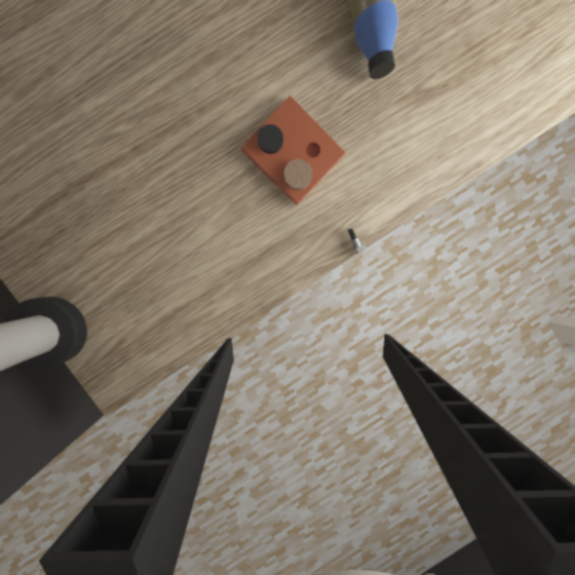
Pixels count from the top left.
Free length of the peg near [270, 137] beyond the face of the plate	0.010 m
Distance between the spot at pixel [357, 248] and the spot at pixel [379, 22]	0.253 m
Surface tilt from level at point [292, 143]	0°
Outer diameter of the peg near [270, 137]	0.032 m
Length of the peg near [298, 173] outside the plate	0.008 m
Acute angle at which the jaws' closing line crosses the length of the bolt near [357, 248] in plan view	65°
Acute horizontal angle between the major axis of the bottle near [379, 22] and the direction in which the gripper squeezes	81°
